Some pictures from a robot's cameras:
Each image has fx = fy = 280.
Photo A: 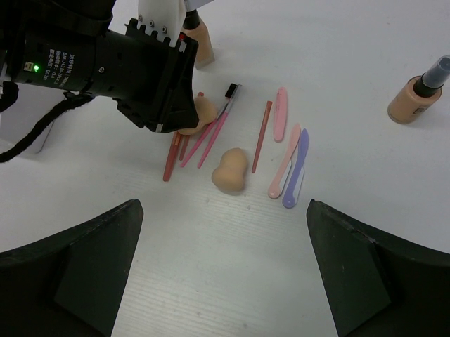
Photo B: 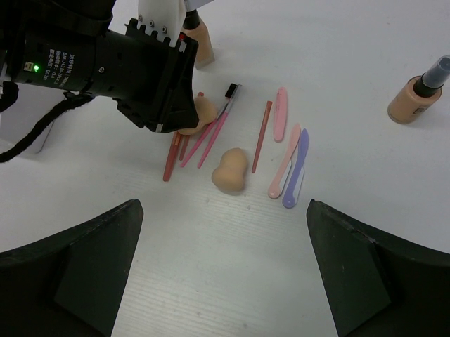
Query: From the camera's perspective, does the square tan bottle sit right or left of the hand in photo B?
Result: right
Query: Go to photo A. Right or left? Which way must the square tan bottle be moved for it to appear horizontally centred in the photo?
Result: left
